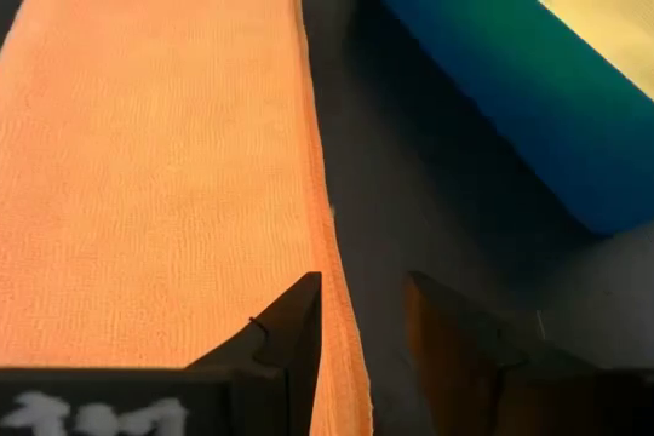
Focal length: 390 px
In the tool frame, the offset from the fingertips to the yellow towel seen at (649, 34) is 0.204 m to the right, 0.080 m up and 0.188 m forward.
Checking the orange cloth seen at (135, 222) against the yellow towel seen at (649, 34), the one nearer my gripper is the orange cloth.
